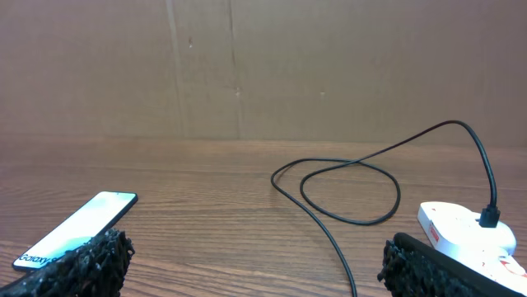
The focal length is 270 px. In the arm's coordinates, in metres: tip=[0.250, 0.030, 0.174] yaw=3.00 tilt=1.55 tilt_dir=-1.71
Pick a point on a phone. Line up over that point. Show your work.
Phone: pixel (100, 214)
Where the gripper would land: below the picture
Gap right in the picture ≈ -0.256 m
Gap up in the picture ≈ 0.246 m
Picture right, in the arm's axes = (cos(yaw), sin(yaw)) = (cos(3.00), sin(3.00)) = (-0.990, 0.141)
Picture up, in the arm's axes = (-sin(yaw), cos(yaw)) = (-0.141, -0.990)
Move = gap right × picture right + gap up × picture up = -0.256 × (-0.990, 0.141) + 0.246 × (-0.141, -0.990) = (0.219, -0.280) m
Goal = tip + move = (0.250, 0.030) + (0.219, -0.280) = (0.469, -0.250) m
Distance to move = √(0.219² + (-0.280)²) = 0.355 m
Lined up before moving (within 0.02 m)? 0.355 ≥ 0.02, so no
